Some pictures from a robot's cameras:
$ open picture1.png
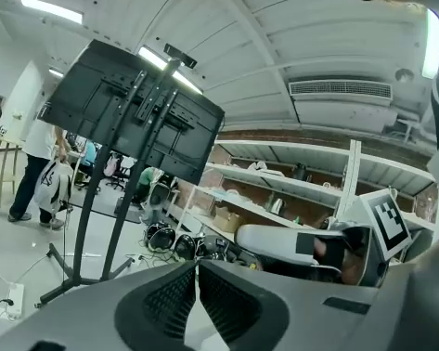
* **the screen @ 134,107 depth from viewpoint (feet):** 2.6
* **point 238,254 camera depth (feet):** 7.2
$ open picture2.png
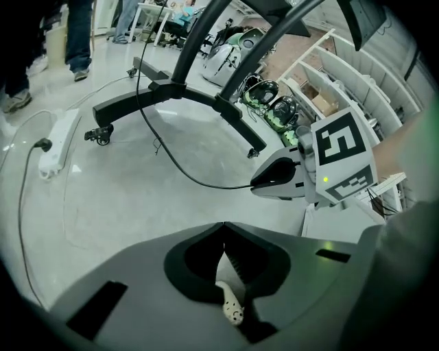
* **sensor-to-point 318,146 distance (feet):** 0.4
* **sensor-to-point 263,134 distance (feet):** 3.4
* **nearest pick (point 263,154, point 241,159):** point 241,159
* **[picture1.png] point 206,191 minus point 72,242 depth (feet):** 4.8
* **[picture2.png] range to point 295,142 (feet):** 3.8
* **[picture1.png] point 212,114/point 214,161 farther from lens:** point 214,161
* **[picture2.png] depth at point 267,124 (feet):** 4.4
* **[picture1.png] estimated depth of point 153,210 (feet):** 9.1
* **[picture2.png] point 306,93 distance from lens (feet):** 5.1
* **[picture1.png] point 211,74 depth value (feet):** 8.7
